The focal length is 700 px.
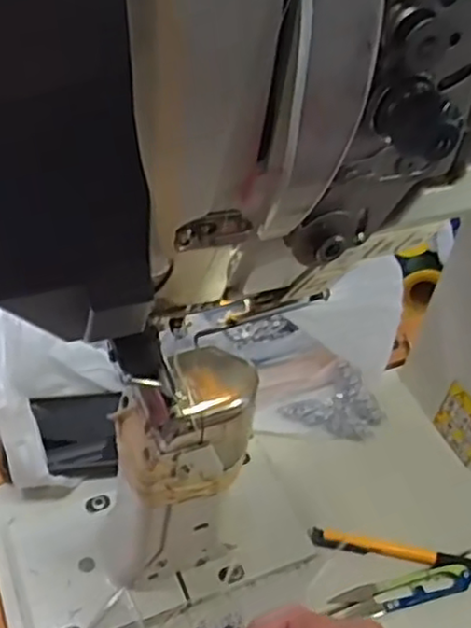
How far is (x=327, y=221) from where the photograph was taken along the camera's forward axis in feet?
0.877

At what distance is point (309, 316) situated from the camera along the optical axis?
0.585 metres

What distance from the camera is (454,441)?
22.86 inches

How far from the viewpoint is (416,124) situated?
8.94 inches

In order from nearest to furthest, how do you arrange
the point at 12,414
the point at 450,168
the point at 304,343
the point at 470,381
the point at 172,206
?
1. the point at 172,206
2. the point at 450,168
3. the point at 12,414
4. the point at 470,381
5. the point at 304,343

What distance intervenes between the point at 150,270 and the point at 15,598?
0.311m

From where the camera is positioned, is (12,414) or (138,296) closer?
(138,296)

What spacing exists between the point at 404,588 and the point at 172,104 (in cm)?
40.3

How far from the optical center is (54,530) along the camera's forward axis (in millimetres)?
491

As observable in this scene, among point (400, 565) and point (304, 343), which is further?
point (304, 343)

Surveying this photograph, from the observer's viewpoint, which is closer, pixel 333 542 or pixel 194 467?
pixel 194 467

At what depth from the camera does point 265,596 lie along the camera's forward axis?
480mm

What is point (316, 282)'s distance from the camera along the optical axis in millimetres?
324

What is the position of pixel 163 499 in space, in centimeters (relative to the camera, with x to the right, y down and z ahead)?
(-4.1, 10.6, 39.6)

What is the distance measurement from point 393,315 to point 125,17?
0.444 metres

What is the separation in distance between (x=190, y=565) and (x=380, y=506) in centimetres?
16.8

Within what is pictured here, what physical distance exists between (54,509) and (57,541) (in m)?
0.027

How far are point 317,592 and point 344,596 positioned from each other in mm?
20

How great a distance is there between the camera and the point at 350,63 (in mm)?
196

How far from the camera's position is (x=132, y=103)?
0.207 metres

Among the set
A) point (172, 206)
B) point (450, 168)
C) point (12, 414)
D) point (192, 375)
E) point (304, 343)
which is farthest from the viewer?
point (304, 343)

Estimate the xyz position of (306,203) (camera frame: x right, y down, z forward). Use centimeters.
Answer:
(2.3, -3.5, 22.6)

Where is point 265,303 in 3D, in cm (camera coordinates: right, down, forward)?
(1.4, -0.5, 33.3)
